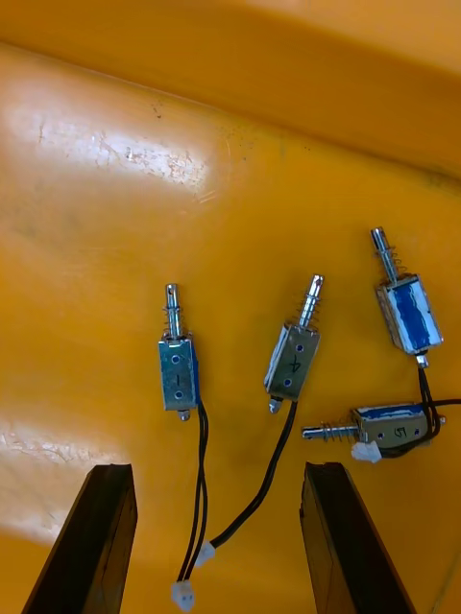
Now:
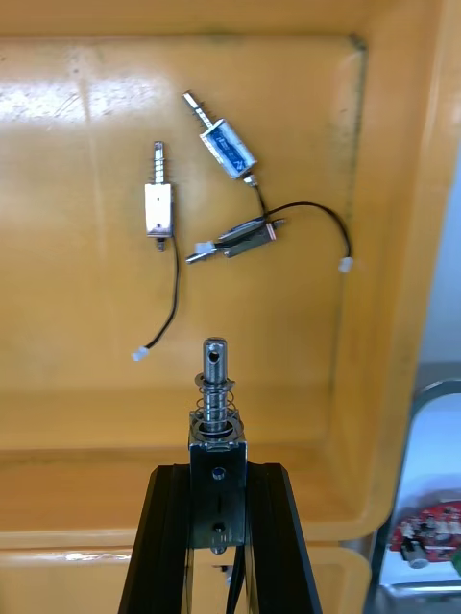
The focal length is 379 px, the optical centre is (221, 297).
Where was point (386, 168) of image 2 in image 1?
out of view
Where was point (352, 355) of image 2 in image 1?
out of view
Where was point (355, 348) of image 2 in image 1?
out of view
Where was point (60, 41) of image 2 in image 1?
[241, 120]
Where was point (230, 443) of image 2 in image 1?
moved
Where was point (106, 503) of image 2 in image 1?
out of view
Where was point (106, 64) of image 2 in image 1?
[286, 163]
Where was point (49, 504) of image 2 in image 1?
out of view
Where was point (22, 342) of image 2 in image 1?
[28, 468]
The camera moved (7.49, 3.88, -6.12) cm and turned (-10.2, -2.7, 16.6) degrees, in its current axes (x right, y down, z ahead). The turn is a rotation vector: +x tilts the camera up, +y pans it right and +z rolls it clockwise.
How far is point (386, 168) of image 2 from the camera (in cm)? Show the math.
Match in image 1: out of view, so can't triangulate
Depth: about 18.9 cm
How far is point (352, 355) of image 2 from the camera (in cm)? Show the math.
Match in image 1: out of view, so can't triangulate
Depth: about 23.7 cm
